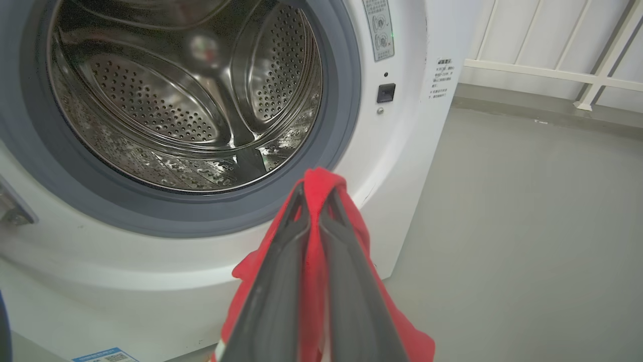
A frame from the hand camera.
| the spot at (236, 243) distance from lens (millimeters) | 369 |
| z offset the spot at (562, 274) from the spot at (204, 25) (millimeters) | 93 |
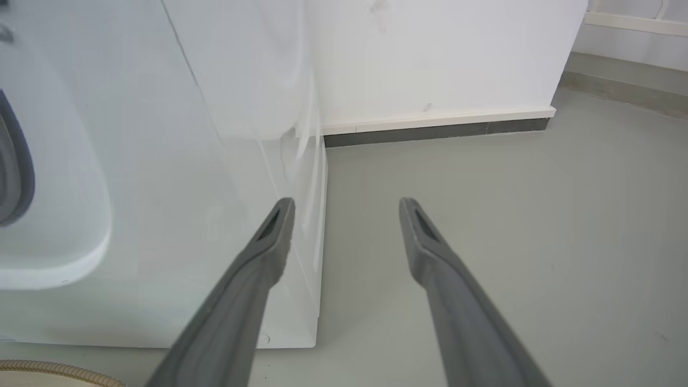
| the spot at (602, 152) distance from lens (millimeters) | 720 |
| z offset the spot at (338, 51) from the spot at (186, 299) (millimeters) | 397 |
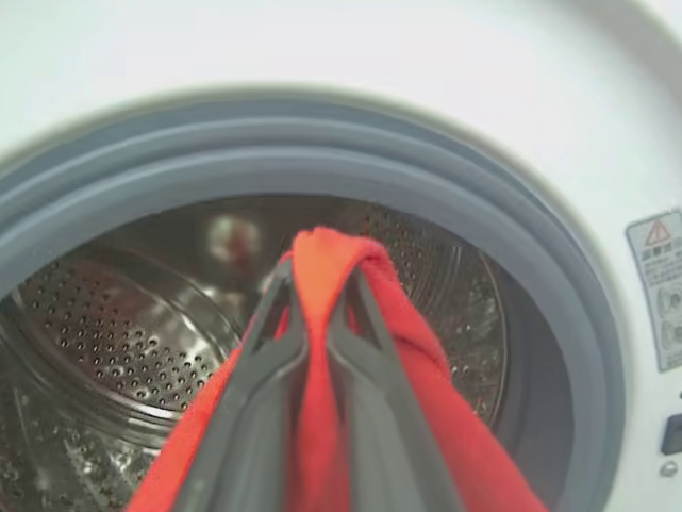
| the spot at (537, 78) distance from lens (millimeters) | 190 |
| z offset the spot at (565, 298) from the spot at (167, 170) (millimeters) | 52 |
